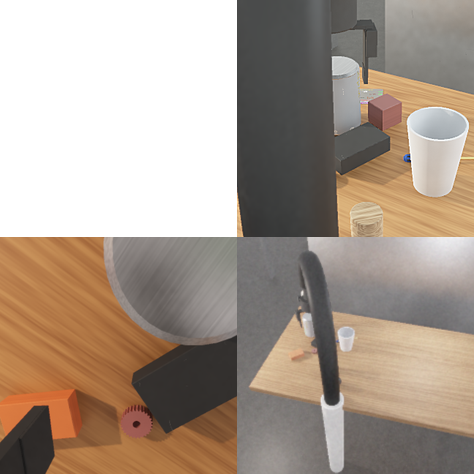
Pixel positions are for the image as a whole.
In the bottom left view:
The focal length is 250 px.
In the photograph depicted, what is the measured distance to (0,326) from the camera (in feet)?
0.739

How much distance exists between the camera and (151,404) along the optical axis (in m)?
0.199

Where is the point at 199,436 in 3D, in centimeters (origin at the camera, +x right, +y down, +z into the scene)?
(7.9, 7.8, 23.3)

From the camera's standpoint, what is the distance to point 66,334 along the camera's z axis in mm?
220

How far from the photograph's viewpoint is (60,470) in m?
0.261

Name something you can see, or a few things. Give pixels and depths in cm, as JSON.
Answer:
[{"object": "can", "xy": [199, 262], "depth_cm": 9.1}, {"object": "gear", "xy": [136, 426], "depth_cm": 22.8}, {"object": "box", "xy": [197, 380], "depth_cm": 18.9}]

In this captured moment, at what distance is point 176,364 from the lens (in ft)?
0.616

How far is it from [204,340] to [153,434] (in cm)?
16.0

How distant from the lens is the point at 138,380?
7.70 inches

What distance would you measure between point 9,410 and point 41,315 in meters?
0.086

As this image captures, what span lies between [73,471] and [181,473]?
0.361 ft

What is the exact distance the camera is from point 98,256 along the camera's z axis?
20.0 centimetres

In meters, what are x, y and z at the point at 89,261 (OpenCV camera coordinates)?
(-0.023, -0.075, 0.201)

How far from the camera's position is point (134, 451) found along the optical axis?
9.64 inches
